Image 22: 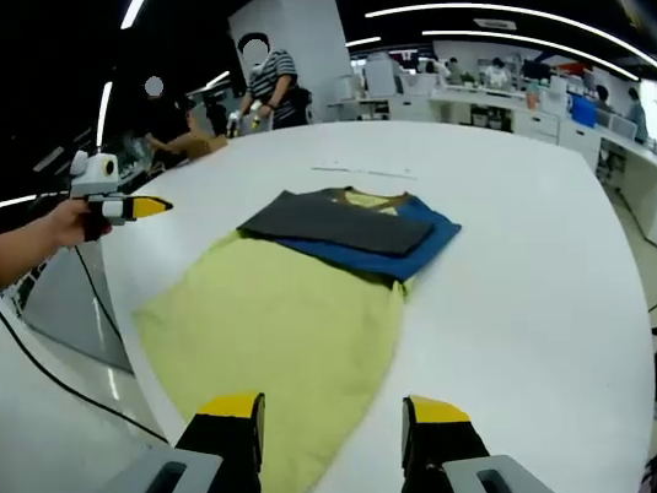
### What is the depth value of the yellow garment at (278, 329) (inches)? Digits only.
9.7

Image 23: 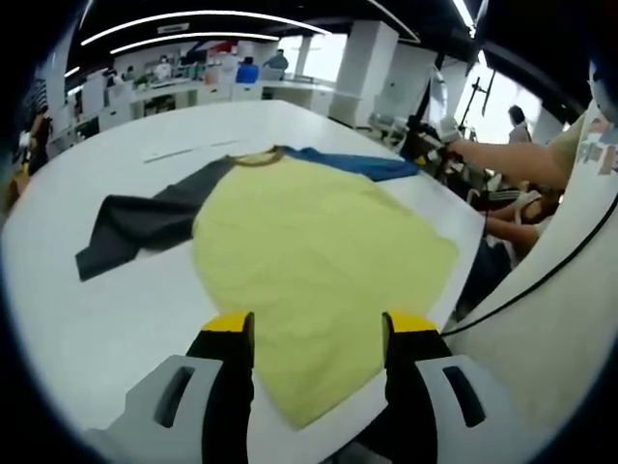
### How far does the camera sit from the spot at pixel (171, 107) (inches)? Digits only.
117.5

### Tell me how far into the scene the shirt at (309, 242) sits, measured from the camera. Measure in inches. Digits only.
10.2

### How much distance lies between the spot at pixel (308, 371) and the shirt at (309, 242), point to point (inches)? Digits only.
6.1

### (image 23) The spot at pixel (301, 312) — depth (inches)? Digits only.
7.4

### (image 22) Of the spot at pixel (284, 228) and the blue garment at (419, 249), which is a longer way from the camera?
spot at pixel (284, 228)

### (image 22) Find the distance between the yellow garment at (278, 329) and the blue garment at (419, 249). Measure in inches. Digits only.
7.3

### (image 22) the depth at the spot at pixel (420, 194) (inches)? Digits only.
16.7

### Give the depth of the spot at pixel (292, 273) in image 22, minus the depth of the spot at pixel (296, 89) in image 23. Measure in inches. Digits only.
-87.1

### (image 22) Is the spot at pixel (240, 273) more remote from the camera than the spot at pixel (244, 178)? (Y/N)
N

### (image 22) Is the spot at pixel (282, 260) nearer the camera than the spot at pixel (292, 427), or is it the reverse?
spot at pixel (292, 427)

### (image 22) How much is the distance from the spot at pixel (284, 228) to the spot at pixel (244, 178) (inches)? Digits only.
16.6

